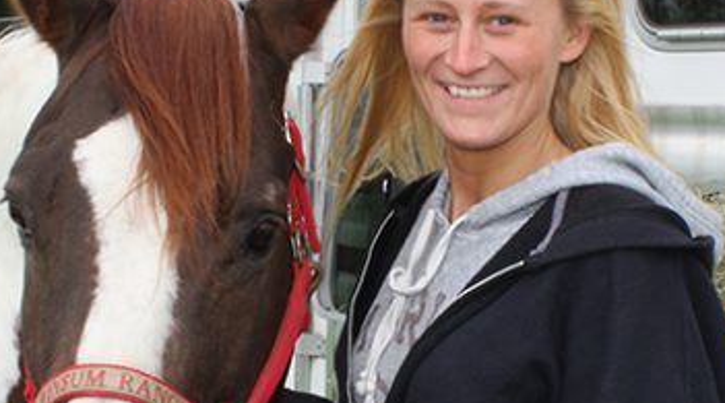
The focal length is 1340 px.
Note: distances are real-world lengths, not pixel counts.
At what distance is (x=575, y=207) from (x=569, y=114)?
0.23 metres

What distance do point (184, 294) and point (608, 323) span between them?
1.95 feet

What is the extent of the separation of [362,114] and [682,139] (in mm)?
1406

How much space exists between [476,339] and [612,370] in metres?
0.18

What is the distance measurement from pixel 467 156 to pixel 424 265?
167 mm

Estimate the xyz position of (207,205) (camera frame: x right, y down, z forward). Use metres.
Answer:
(-0.20, 0.01, 1.72)

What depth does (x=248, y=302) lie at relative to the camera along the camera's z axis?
178 centimetres

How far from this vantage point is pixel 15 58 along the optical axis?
8.02 feet

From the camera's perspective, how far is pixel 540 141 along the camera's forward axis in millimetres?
1653

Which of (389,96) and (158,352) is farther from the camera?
(389,96)

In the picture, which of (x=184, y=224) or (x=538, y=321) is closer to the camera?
(x=538, y=321)

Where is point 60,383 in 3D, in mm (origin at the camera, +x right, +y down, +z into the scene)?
(-364, 220, 1612)

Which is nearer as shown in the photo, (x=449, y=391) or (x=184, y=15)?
(x=449, y=391)

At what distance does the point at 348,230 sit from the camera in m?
4.06

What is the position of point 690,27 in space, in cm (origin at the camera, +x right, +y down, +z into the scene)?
(78, -41, 321)

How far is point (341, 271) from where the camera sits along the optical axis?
418 centimetres

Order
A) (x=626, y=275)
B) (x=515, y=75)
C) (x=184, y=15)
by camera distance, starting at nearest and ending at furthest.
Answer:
(x=626, y=275) < (x=515, y=75) < (x=184, y=15)

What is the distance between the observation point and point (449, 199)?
1.85 metres

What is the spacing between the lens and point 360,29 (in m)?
1.87

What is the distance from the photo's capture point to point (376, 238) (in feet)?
6.42

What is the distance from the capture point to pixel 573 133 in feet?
5.39

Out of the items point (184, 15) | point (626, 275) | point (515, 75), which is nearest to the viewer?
point (626, 275)

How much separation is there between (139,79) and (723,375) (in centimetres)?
87
